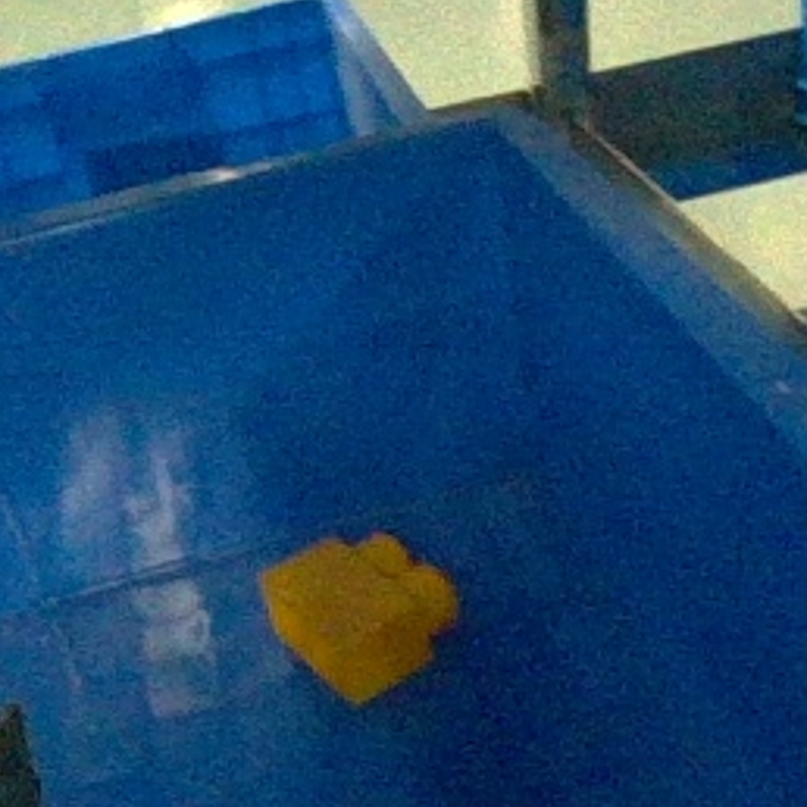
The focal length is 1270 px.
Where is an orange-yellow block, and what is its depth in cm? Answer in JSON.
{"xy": [358, 608], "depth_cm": 47.8}
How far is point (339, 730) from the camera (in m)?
0.47
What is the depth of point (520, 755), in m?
0.44
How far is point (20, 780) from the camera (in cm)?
9.9
